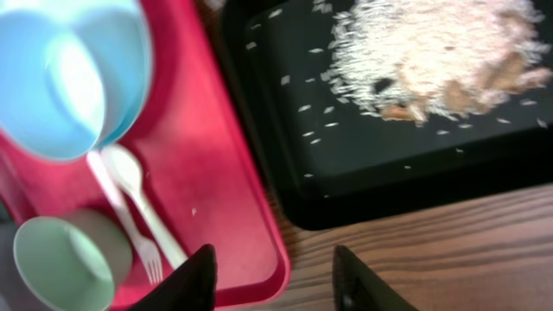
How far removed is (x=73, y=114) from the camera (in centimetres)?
27.7

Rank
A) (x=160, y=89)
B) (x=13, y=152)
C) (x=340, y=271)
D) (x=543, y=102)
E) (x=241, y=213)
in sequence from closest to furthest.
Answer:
(x=340, y=271) → (x=543, y=102) → (x=160, y=89) → (x=241, y=213) → (x=13, y=152)

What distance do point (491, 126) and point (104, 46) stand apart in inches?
12.27

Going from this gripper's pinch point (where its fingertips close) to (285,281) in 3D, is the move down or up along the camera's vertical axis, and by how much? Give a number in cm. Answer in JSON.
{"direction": "down", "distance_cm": 8.8}

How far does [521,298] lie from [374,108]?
0.720ft

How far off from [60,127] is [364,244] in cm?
31.6

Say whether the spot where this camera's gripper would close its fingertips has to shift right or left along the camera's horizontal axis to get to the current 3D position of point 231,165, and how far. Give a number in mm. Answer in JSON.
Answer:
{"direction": "left", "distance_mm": 40}

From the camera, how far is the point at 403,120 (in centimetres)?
22.2

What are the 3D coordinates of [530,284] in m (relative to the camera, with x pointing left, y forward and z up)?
(-0.225, 0.244, -0.114)

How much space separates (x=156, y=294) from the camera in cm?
6.1

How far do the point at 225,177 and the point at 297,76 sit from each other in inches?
4.51

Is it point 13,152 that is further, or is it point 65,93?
point 13,152

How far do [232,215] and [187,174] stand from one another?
60 mm

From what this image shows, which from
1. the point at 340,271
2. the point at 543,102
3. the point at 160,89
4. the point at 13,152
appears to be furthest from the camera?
the point at 13,152

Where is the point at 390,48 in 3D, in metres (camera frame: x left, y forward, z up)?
(-0.087, 0.208, 0.079)

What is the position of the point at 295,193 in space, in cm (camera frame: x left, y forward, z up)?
(-2.0, 25.3, -3.5)

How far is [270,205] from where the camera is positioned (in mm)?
258

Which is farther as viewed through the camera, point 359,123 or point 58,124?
point 58,124

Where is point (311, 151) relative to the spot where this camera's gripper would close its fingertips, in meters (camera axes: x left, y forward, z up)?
(-0.033, 0.150, 0.038)

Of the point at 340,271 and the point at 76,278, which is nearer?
the point at 340,271

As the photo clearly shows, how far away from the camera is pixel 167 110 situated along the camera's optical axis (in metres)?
0.260

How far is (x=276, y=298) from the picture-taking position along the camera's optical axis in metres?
0.277

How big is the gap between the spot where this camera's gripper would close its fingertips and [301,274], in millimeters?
213

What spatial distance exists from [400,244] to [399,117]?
0.388 ft

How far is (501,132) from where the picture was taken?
0.211 m

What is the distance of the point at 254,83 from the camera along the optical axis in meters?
0.228

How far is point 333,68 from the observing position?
22.2 centimetres
